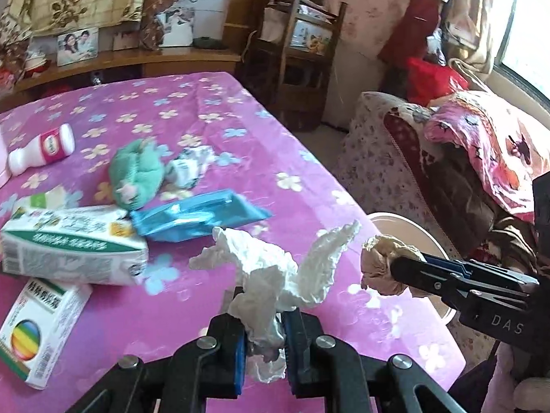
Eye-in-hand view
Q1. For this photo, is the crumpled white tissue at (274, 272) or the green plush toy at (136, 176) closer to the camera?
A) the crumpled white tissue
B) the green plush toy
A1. A

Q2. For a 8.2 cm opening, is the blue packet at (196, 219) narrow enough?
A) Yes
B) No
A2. A

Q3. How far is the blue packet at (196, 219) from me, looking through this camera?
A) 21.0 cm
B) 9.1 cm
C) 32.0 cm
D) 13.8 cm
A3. A

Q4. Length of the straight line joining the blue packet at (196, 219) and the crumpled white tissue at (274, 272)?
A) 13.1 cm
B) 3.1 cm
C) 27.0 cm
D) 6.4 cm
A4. A

